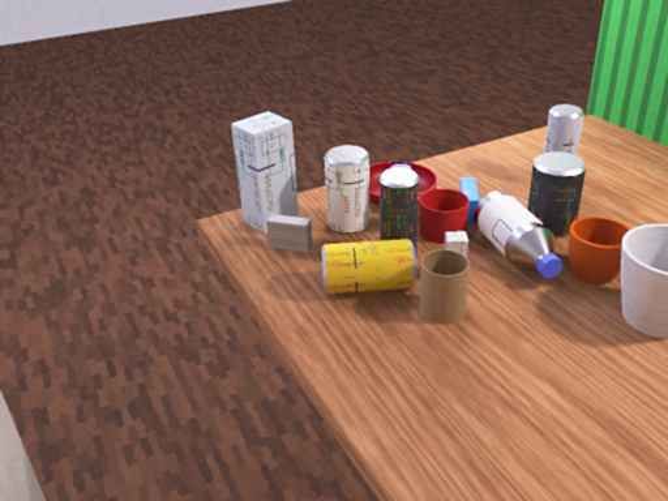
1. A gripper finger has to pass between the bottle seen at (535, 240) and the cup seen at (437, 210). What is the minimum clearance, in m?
0.008
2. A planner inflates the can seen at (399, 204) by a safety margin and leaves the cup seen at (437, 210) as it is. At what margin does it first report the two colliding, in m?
0.039
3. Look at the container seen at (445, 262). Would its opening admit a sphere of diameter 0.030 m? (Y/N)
Y
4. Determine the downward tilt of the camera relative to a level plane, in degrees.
32
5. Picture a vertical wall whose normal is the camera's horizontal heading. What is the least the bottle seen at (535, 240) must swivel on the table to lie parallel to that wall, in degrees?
74
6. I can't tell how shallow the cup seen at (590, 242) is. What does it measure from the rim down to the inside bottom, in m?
0.065
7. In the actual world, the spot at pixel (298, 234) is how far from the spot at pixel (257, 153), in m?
0.132
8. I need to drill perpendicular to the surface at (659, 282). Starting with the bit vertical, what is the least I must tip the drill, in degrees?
83
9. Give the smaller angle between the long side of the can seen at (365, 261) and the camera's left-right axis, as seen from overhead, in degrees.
3
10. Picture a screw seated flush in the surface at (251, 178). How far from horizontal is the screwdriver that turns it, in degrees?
0
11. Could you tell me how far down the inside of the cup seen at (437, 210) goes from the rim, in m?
0.053
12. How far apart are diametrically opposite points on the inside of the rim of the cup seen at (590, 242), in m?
0.072
